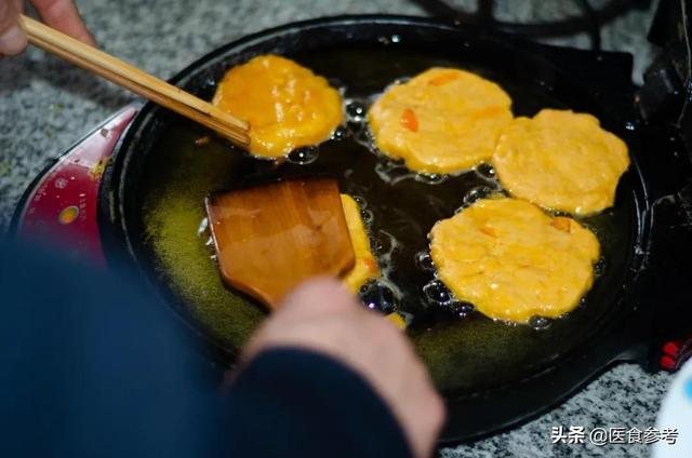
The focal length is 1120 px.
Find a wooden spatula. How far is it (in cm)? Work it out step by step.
Position in the image: (279, 236)
Endpoints: (214, 245), (346, 226)
Size in pixels = √((346 − 214)² + (245 − 226)²) = 133 px
Physical size ≈ 7.4 cm
Depth = focal length × physical size ÷ size in pixels = 1120 × 7.4 ÷ 133 = 62.3 cm
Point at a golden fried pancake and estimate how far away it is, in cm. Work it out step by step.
Position in the image: (515, 258)
Endpoints: (430, 245), (593, 273)
Size in pixels = √((593 − 430)² + (273 − 245)²) = 165 px
Physical size ≈ 9.3 cm
Depth = focal length × physical size ÷ size in pixels = 1120 × 9.3 ÷ 165 = 63.1 cm
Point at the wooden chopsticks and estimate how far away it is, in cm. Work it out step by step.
Position in the image: (137, 80)
Endpoints: (21, 19), (248, 136)
Size in pixels = √((248 − 21)² + (136 − 19)²) = 255 px
Physical size ≈ 14.2 cm
Depth = focal length × physical size ÷ size in pixels = 1120 × 14.2 ÷ 255 = 62.4 cm
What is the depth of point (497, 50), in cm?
73.0
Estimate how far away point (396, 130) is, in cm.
68.7
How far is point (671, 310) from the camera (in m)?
0.59
